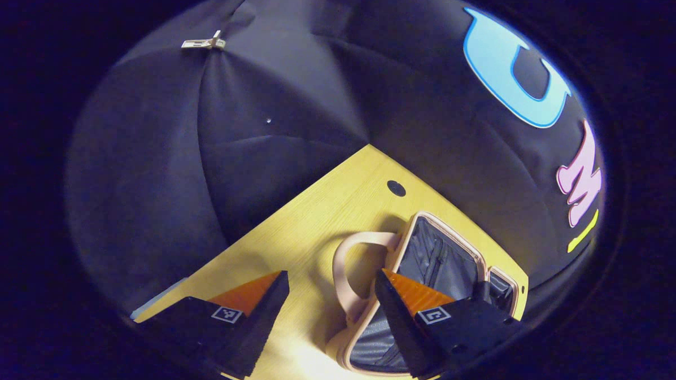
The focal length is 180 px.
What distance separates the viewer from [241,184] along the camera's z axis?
439 mm

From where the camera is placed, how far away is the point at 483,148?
0.296 metres

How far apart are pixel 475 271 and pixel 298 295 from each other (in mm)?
332

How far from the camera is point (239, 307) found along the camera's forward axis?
71mm

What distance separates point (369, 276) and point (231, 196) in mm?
412

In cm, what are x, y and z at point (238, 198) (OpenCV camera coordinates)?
(-27.8, 2.7, 44.9)

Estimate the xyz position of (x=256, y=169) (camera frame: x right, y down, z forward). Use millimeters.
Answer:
(-218, -64, 448)

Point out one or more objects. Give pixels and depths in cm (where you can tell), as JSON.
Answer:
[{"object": "small clip", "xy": [203, 42]}, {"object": "table", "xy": [322, 210], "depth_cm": 28.5}, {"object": "suitcase", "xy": [441, 256], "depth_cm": 24.6}]

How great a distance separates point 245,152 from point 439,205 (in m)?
0.534

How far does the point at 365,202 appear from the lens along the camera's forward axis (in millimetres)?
335

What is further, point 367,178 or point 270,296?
point 367,178

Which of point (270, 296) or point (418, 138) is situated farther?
point (418, 138)

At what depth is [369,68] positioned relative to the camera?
0.306 meters

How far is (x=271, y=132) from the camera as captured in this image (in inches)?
16.60

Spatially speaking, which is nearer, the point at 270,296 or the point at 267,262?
the point at 270,296

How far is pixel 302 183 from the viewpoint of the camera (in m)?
0.546

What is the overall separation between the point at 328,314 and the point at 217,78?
492 millimetres

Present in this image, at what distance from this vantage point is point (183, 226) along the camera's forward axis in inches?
12.70
